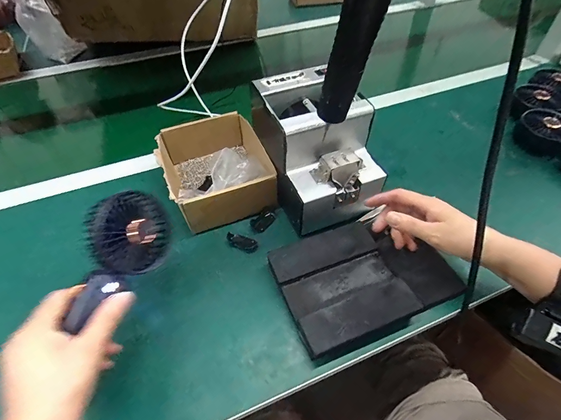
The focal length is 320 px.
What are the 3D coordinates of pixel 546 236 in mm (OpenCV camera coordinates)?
(449, 45, 541)

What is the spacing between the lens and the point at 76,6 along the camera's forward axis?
71.5 cm

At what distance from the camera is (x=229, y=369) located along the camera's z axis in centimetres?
35.9

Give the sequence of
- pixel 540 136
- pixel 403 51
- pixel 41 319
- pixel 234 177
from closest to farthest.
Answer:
pixel 41 319, pixel 234 177, pixel 540 136, pixel 403 51

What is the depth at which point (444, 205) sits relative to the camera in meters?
0.385

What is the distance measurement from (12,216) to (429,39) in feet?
4.486

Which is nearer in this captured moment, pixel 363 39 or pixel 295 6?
pixel 363 39

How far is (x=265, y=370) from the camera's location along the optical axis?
35.3cm

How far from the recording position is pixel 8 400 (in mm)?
243

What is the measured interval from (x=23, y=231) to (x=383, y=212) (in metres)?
0.523

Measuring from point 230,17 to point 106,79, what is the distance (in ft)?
1.294

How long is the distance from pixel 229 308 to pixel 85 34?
76.0 cm

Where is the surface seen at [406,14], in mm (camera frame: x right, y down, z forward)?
(418, -651, 1063)

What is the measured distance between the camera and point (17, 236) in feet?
1.534

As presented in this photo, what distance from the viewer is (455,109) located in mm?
646

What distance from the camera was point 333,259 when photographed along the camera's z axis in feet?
1.342

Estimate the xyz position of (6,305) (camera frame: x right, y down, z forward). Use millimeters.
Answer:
(-355, 124, 414)

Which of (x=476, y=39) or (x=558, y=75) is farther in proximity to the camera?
(x=476, y=39)

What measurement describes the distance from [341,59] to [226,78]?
2.443 feet

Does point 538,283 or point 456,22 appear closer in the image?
point 538,283

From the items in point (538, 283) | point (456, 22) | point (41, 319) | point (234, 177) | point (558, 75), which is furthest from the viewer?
point (456, 22)

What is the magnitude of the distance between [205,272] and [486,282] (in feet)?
1.191

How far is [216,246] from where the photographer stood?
44.7 cm
